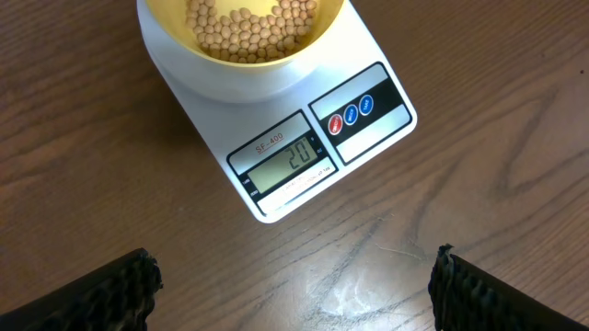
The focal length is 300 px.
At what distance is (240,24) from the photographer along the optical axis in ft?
0.637

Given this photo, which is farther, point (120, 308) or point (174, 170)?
point (174, 170)

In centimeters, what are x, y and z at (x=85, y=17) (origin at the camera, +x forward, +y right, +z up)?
(23.7, -17.0, 11.8)

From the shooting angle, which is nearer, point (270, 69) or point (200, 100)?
point (270, 69)

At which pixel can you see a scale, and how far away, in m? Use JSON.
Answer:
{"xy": [276, 188], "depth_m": 0.226}

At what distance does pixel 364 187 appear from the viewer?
0.249 meters

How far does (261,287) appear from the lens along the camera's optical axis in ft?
0.786

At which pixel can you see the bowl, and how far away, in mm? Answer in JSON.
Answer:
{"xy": [317, 37], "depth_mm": 176}

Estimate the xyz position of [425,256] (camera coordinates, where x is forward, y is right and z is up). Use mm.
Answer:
(252, 109, -77)

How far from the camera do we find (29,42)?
0.763ft

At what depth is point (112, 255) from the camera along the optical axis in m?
0.231

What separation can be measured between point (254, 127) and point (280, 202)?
0.060 m

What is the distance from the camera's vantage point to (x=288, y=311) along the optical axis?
0.789 ft

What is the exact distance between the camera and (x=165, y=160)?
9.34 inches

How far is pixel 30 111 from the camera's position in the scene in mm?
230

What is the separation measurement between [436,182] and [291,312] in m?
0.162

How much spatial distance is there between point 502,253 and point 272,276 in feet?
0.654

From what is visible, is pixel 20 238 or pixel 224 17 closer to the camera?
pixel 224 17

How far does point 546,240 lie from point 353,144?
0.646ft
